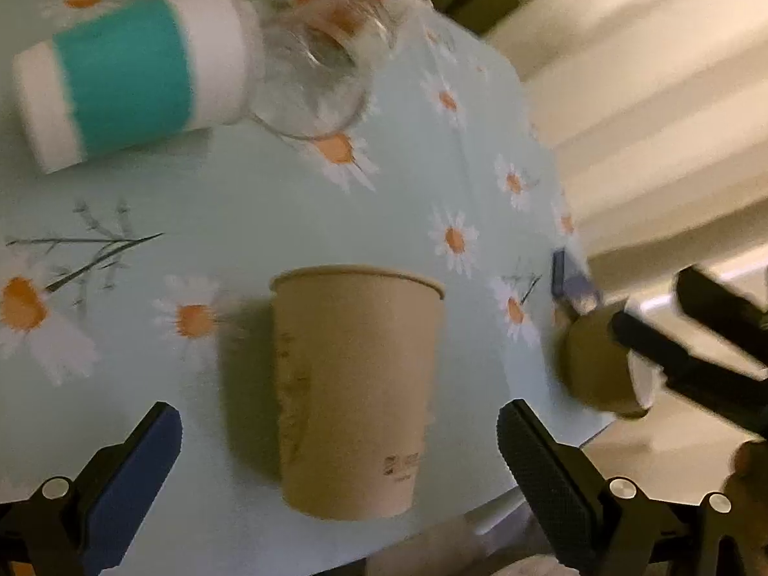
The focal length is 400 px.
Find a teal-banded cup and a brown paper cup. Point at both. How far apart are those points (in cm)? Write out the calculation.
Teal-banded cup: pixel (171, 63), depth ≈ 11.6 cm
Brown paper cup: pixel (353, 331), depth ≈ 12.7 cm
Offset in the image plane ≈ 11.5 cm
Depth offset = 12.7 - 11.6 = 1.1 cm
Total distance = sqrt(offset in the image plane^2 + depth offset^2) = sqrt(11.5^2 + 1.1^2) = 11.6 cm
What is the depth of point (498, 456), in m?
0.236
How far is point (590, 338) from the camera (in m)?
0.283
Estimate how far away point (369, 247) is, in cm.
22.1
